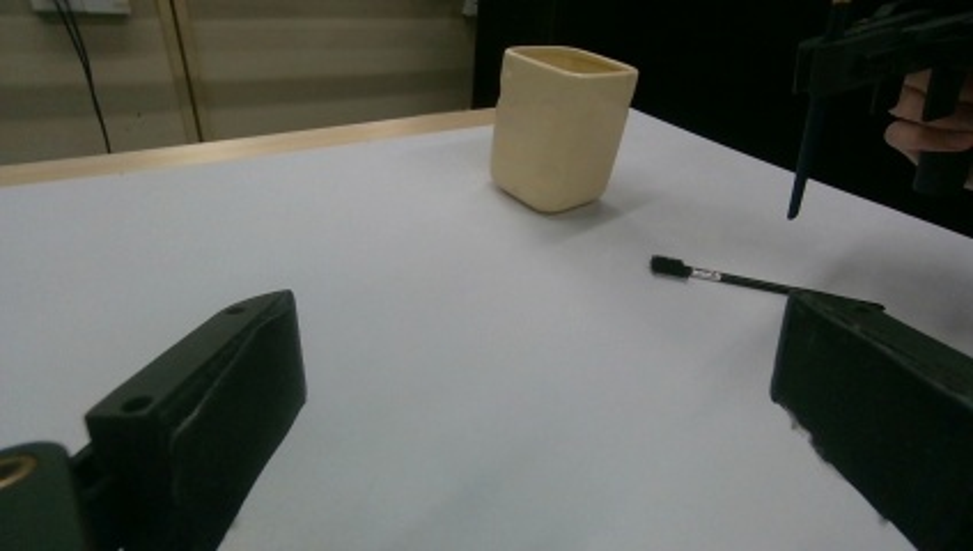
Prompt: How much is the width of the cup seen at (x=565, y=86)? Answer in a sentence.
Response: A gripper closing on the cup seen at (x=565, y=86) needs an opening of about 3.9in.

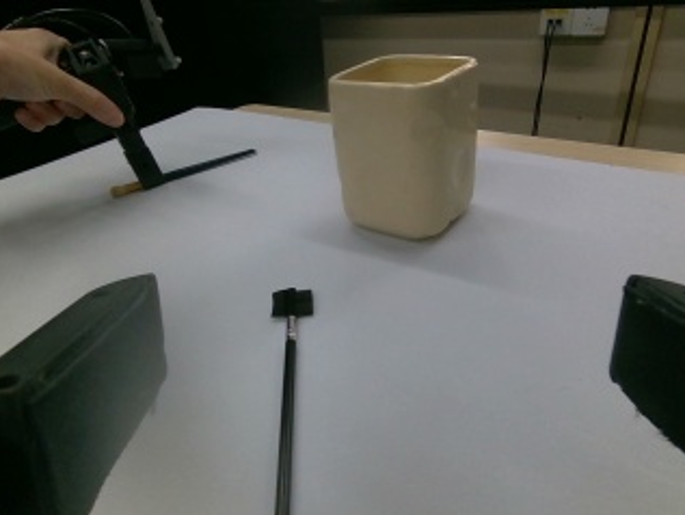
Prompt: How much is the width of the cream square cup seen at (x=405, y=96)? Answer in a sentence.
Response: A gripper closing on the cream square cup seen at (x=405, y=96) needs an opening of about 3.8in.

